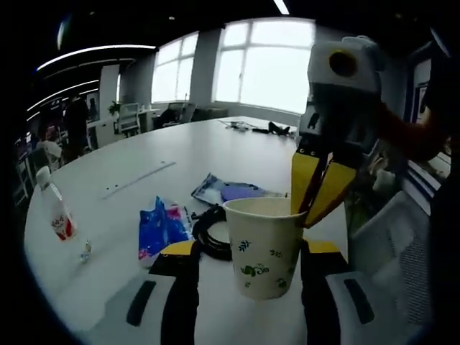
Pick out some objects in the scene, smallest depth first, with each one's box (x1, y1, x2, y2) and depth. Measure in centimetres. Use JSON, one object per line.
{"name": "black coiled cable", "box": [191, 205, 231, 262], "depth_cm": 22.6}
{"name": "blue plastic packet", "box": [138, 196, 192, 267], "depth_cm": 23.7}
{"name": "blue plastic packet", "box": [192, 173, 285, 205], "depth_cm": 37.0}
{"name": "gray mesh chair", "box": [163, 102, 196, 127], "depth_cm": 203.3}
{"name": "gray mesh chair", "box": [118, 104, 140, 134], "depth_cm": 217.0}

